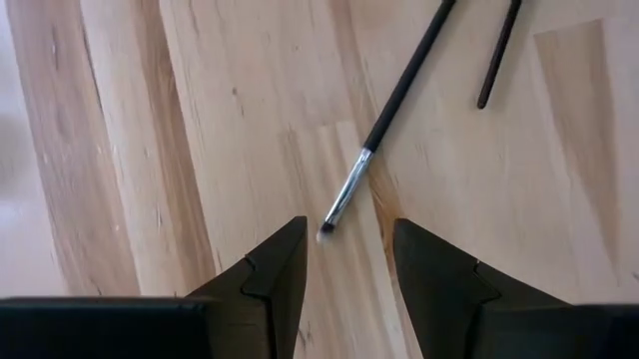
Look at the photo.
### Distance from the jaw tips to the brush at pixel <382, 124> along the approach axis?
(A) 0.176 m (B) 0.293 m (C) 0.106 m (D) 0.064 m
(D)

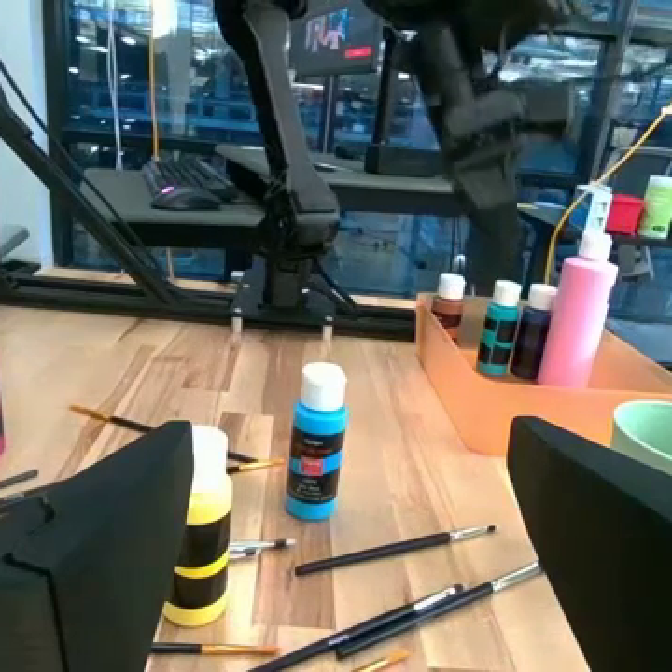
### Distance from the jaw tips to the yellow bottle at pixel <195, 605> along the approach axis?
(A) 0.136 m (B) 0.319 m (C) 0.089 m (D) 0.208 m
(A)

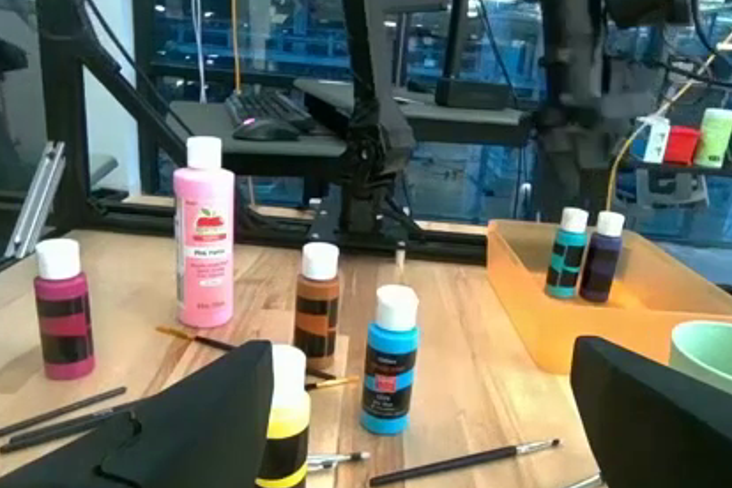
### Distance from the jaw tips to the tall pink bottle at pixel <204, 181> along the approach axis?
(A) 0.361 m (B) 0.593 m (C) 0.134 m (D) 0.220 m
(A)

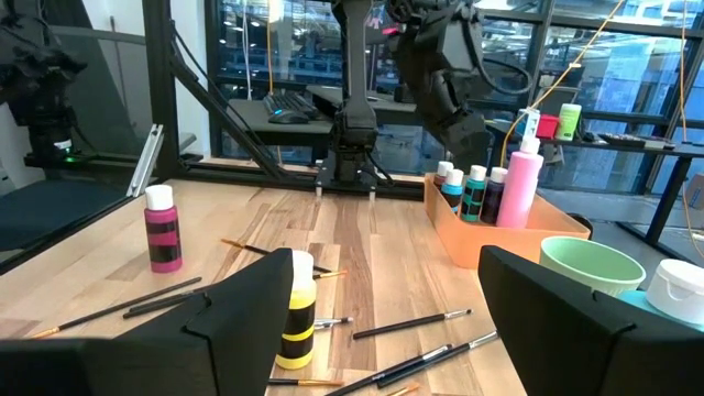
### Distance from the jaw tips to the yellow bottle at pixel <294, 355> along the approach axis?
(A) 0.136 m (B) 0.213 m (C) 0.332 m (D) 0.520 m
(A)

